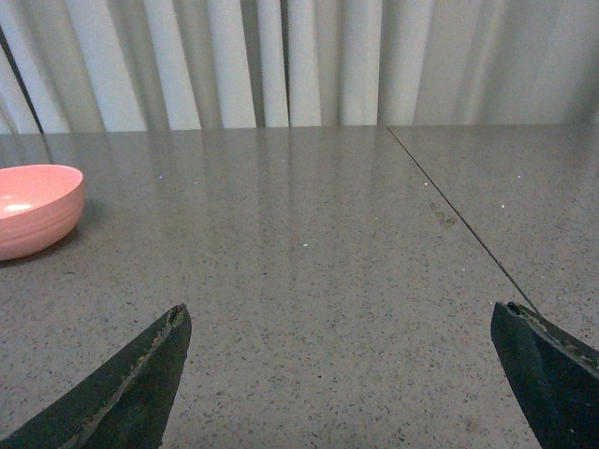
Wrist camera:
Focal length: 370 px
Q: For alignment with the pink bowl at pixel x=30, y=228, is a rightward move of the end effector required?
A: No
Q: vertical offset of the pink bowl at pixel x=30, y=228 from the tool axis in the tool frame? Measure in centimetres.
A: Down 8.6 cm
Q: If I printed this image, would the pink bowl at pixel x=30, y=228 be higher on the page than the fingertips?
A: Yes
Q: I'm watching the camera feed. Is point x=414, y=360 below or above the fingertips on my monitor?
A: Below
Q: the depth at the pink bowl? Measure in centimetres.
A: 31.1 cm
